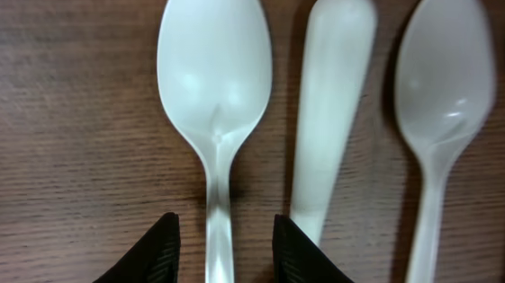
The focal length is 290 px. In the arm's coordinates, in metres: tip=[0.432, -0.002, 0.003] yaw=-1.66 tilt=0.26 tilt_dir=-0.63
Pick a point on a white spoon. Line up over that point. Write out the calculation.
White spoon: pixel (446, 66)
Going straight down, the gripper lands at: (221, 209)
Error right in the picture: about 0.081 m
Error up in the picture: about 0.052 m
Picture right, in the arm's axes = (cos(yaw), sin(yaw)) = (cos(-1.66), sin(-1.66)) = (-0.089, -0.996)
Picture up, in the arm's axes = (-sin(yaw), cos(yaw)) = (0.996, -0.089)
Move = error right * picture right + error up * picture up = 0.081 * (-0.089, -0.996) + 0.052 * (0.996, -0.089) = (0.045, -0.085) m
New position = tip + move = (0.432, -0.002) + (0.045, -0.085) = (0.477, -0.087) m
Distance to move = sqrt(0.045^2 + (-0.085)^2) = 0.096 m
Lined up already (within 0.02 m)? 0.096 >= 0.02, so no
